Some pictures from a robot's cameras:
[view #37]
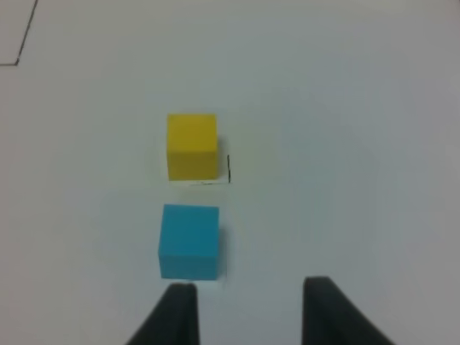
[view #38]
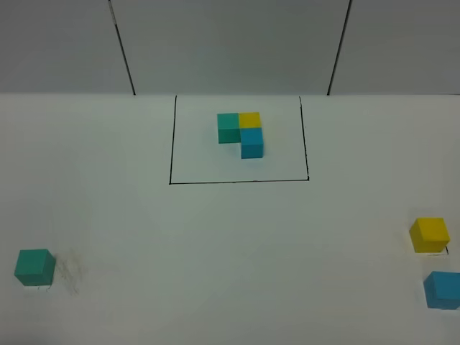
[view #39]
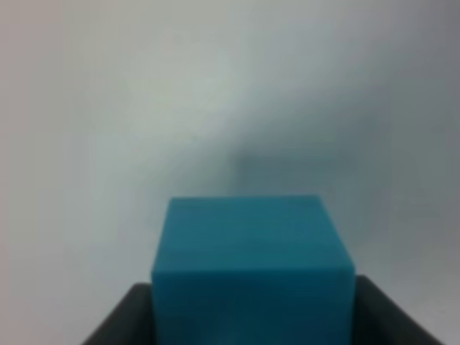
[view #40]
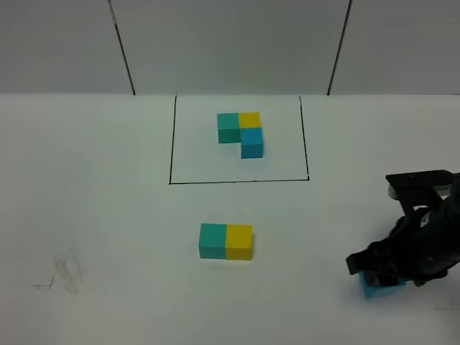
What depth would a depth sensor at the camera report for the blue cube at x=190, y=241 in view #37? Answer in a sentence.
The range from the camera to the blue cube at x=190, y=241 in view #37 is 36.4 cm.
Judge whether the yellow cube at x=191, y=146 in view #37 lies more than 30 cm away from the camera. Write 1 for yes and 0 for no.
1
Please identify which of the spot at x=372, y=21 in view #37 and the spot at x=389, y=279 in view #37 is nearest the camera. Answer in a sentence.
Between the spot at x=372, y=21 in view #37 and the spot at x=389, y=279 in view #37, the lens is nearest to the spot at x=389, y=279 in view #37.
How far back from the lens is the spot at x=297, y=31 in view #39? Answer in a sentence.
Along the camera's viewing axis, the spot at x=297, y=31 in view #39 is 17.0 cm out.
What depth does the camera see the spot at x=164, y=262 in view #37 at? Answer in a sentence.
The camera depth at the spot at x=164, y=262 in view #37 is 36.7 cm.
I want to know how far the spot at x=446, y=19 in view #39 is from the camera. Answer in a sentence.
From where the picture was taken, the spot at x=446, y=19 in view #39 is about 16.5 cm away.
